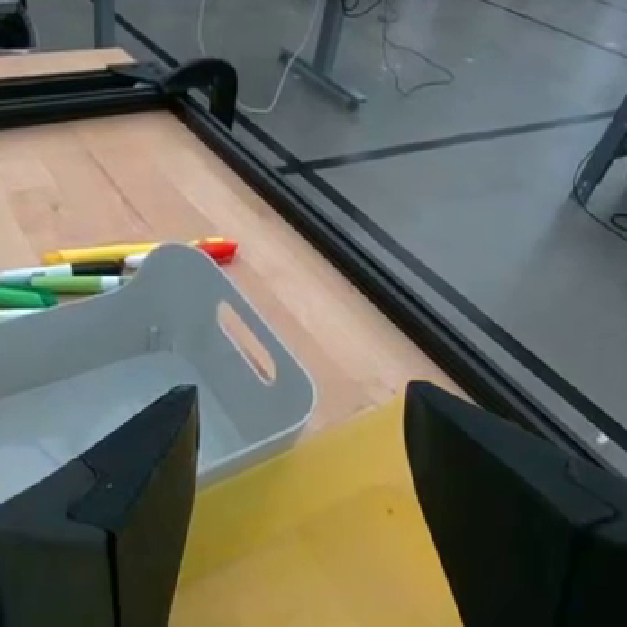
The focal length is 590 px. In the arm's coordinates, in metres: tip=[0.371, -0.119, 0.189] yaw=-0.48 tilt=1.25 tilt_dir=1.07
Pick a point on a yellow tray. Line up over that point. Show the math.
Yellow tray: pixel (312, 554)
Spot straight below the gripper: below the image
Gap right in the image: about 0.041 m
Gap up in the image: about 0.072 m
Image right, in the arm's axes = (cos(yaw), sin(yaw)) = (cos(-0.48), sin(-0.48)) = (0.887, -0.462)
Image up, in the arm's axes = (-sin(yaw), cos(yaw)) = (0.462, 0.887)
Move = gap right * image right + gap up * image up = 0.041 * (0.887, -0.462) + 0.072 * (0.462, 0.887) = (0.070, 0.045) m
Goal = tip + move = (0.371, -0.119) + (0.070, 0.045) = (0.441, -0.074) m
Length of the move = sqrt(0.070^2 + 0.045^2) = 0.083 m
Lined up before the move (within 0.02 m)? 0.083 >= 0.02, so no
